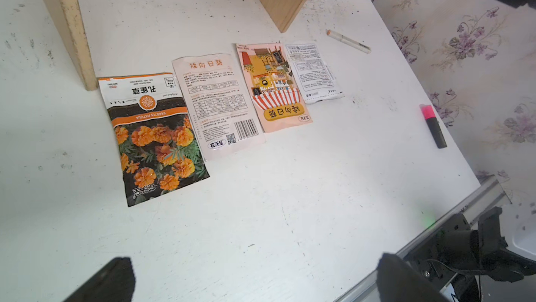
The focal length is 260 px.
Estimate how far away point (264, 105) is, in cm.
46.8
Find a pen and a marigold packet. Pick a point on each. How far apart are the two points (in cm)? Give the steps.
Pen: pixel (335, 35), depth ≈ 63.0 cm
Marigold packet: pixel (163, 165), depth ≈ 35.6 cm
Difference across the image ≈ 41.4 cm
Depth difference = 63.0 − 35.6 = 27.4 cm
Straight-line distance = √(difference across the image² + depth difference²) = √(41.4² + 27.4²) = 49.6 cm
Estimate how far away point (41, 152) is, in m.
0.310
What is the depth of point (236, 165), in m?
0.402
